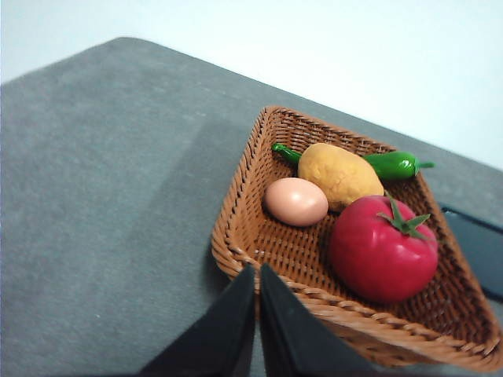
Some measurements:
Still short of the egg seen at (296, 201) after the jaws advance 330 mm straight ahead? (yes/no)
No
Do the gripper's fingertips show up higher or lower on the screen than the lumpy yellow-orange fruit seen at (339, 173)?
Lower
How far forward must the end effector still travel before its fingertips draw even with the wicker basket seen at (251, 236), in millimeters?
157 mm
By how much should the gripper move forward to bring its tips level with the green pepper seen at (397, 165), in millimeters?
273 mm
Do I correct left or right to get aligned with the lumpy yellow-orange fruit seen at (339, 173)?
Right
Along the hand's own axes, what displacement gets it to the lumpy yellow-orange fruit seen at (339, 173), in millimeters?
78 mm to the right / 36 mm down / 221 mm forward
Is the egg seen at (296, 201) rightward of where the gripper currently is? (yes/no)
Yes
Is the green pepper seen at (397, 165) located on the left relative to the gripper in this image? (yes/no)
No
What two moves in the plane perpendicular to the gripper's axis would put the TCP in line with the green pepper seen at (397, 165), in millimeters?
153 mm to the right / 43 mm down
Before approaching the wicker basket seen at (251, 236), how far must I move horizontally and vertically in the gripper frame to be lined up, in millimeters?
6 mm to the left / 69 mm down
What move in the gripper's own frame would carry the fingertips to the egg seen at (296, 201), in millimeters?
33 mm to the right / 49 mm down / 184 mm forward
